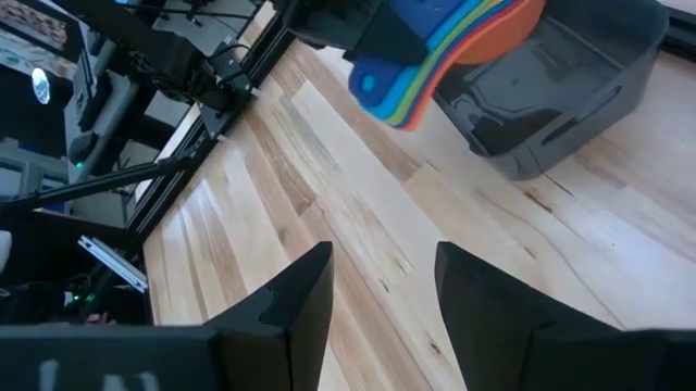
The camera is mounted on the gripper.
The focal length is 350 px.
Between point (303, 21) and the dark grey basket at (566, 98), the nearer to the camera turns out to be point (303, 21).
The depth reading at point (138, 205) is 76.2 cm.
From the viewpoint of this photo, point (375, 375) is 34.5 cm away.
